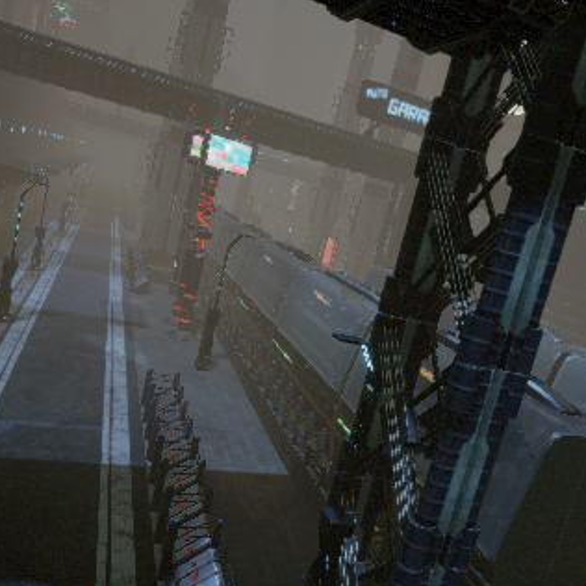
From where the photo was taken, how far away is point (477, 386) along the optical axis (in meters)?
7.61

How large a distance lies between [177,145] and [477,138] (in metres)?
37.1

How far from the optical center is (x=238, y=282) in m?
33.7

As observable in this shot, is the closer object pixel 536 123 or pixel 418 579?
pixel 536 123

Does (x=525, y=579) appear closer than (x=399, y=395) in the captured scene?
No

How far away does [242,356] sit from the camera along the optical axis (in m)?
24.6

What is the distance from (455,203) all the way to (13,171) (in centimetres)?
3726

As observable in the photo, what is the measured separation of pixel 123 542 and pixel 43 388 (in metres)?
8.24

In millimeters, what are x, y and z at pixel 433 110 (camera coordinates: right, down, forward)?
(2303, -2949, 9525)

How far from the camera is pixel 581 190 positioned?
735 centimetres

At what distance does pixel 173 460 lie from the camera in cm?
1508

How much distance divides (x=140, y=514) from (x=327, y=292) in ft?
46.7

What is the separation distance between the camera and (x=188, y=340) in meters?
27.8

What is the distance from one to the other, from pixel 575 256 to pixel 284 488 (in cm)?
3411

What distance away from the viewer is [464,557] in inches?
322

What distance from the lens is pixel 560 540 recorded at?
10678 mm

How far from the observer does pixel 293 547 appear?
13297 millimetres

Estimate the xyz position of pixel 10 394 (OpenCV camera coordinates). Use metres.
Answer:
(-8.18, 2.99, 18.16)

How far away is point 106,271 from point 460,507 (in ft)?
113

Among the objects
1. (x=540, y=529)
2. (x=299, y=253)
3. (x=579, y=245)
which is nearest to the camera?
(x=540, y=529)

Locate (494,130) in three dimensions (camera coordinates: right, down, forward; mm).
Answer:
(3337, -2659, 9559)

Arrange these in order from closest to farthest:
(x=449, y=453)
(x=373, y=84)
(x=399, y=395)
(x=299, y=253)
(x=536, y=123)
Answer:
(x=536, y=123), (x=449, y=453), (x=399, y=395), (x=299, y=253), (x=373, y=84)

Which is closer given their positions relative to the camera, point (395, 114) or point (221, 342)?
point (221, 342)
